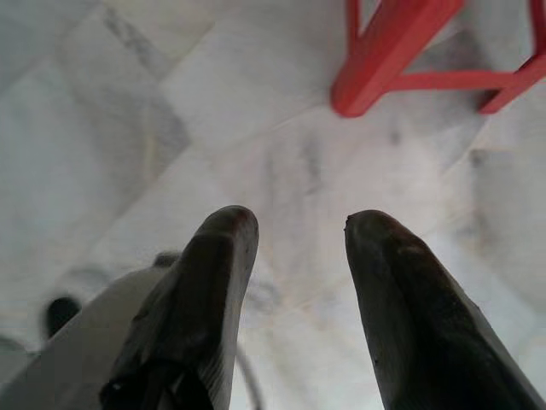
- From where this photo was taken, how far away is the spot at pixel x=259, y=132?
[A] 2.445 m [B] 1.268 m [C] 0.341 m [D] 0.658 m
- [D] 0.658 m
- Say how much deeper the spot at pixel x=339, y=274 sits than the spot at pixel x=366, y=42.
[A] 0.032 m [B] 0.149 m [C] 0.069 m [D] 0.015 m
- [B] 0.149 m
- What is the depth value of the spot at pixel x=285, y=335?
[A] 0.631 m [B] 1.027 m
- [A] 0.631 m
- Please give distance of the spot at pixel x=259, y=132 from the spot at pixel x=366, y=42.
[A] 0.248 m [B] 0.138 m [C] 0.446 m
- [A] 0.248 m
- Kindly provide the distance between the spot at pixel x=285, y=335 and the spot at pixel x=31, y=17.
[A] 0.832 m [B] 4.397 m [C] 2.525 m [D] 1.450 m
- [A] 0.832 m
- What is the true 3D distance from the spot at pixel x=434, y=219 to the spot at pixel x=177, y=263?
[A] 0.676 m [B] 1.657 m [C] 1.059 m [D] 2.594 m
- [A] 0.676 m
